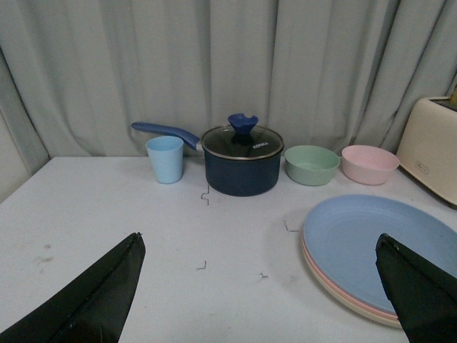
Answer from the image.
Q: If the blue plate at pixel <343, 228> were slid to the green bowl at pixel <307, 158>, which way would it move in the image, down or up?
[A] up
[B] down
A: A
Q: Please say whether the blue cup at pixel <164, 148> is narrow enough for gripper fingers that open to 4 inches.
[A] Yes
[B] No
A: A
Q: From the camera's view, to reach the blue cup at pixel <164, 148>, which way must the green bowl at pixel <307, 158> travel horizontally?
[A] left
[B] right
A: A
Q: Is the measured width of the green bowl at pixel <307, 158> below 3 inches?
[A] Yes
[B] No
A: B
Q: The location of the pink bowl at pixel <373, 171>: how do I move the blue cup at pixel <164, 148> there, using the camera's left/right, up/down and forward/back?
[A] right 17 inches, up 2 inches, back 1 inch
[B] left 17 inches, down 2 inches, back 1 inch
[C] right 17 inches, down 2 inches, back 1 inch
[D] left 17 inches, up 2 inches, back 1 inch
A: C
Q: From the camera's view, does the pot at pixel <243, 171> sit to the right or to the left of the blue cup at pixel <164, 148>?
[A] left
[B] right
A: B
Q: The pot at pixel <243, 171> doesn't move. Which direction in the frame, up or down, does the blue plate at pixel <343, 228> have to travel to reach it?
[A] up
[B] down
A: A
